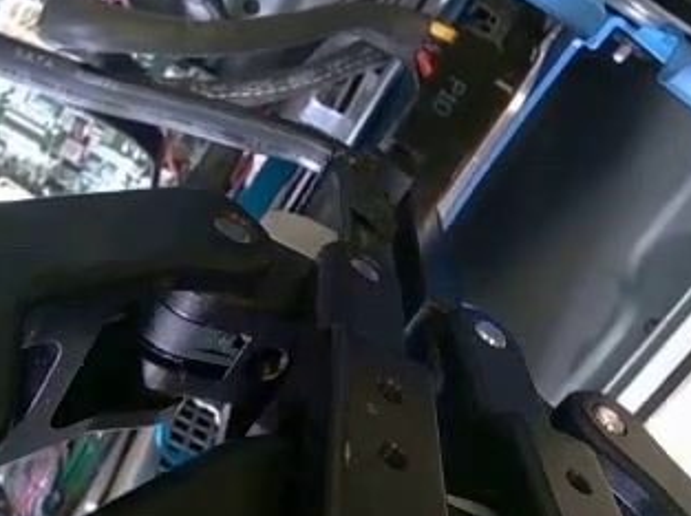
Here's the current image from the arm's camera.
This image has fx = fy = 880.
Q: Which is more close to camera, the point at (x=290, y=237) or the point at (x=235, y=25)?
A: the point at (x=290, y=237)
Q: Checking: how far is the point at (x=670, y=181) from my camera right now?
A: 0.199 meters
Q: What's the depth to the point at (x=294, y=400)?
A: 0.094 meters
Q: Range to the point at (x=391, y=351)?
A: 0.099 meters
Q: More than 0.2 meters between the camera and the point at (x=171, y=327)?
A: no
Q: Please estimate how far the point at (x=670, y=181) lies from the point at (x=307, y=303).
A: 0.120 meters
